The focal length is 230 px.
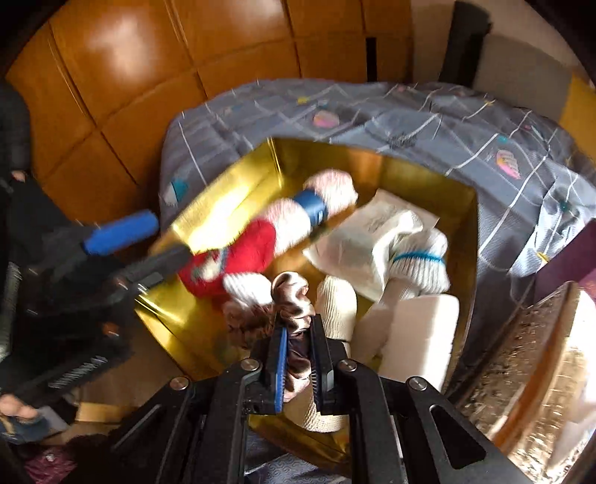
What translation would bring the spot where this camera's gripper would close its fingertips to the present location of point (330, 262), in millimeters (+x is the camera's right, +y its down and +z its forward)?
(29, -35, 75)

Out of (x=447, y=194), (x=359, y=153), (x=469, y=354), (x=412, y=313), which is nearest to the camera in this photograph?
(x=412, y=313)

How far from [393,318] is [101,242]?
22.1cm

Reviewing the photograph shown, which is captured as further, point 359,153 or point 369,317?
point 359,153

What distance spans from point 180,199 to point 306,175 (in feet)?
0.683

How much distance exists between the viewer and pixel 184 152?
0.426 m

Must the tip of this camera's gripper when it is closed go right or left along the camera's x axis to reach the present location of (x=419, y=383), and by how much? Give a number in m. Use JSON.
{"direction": "right", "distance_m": 0.042}

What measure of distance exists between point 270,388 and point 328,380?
2.0cm

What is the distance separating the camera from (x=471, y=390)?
0.355 feet

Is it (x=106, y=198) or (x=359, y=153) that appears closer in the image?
(x=359, y=153)

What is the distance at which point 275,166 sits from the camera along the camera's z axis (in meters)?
0.323

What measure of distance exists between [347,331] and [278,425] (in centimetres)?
9.1

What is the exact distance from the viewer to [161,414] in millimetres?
52

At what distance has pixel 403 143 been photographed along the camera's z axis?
314 millimetres

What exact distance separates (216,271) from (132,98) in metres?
0.761

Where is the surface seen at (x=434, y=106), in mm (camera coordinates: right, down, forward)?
(315, -349, 362)

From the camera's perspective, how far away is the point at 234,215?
28.7 cm

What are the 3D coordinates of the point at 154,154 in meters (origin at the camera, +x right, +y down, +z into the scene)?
(-0.518, -0.384, 0.652)

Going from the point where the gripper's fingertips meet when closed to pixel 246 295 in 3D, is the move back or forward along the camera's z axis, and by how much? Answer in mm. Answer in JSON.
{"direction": "forward", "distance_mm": 40}

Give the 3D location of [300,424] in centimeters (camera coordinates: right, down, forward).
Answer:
(0.2, 9.9, 11.2)

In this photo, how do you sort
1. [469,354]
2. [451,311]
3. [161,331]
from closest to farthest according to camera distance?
[451,311]
[469,354]
[161,331]

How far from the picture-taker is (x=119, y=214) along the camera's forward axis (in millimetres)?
710

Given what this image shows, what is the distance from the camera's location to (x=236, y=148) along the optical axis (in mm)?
383

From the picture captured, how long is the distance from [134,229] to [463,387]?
28.5 centimetres

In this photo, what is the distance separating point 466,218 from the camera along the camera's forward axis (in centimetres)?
18.6

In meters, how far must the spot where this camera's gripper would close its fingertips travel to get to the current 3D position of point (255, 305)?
0.050

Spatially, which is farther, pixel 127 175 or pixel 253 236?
pixel 127 175
